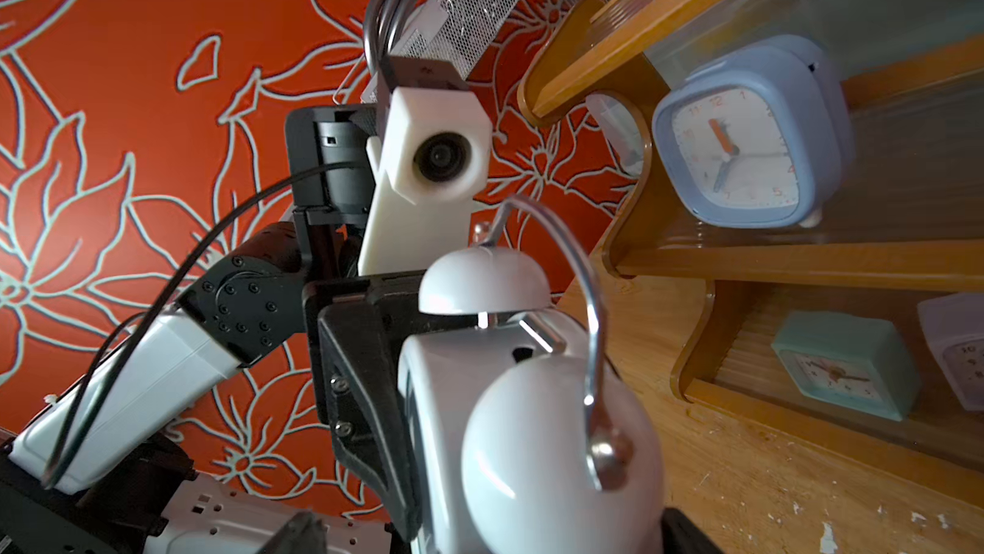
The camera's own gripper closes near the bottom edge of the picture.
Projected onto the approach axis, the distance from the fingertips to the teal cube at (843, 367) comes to 15.3 centimeters.
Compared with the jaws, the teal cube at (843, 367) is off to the right.
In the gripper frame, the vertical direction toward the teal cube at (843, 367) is down.
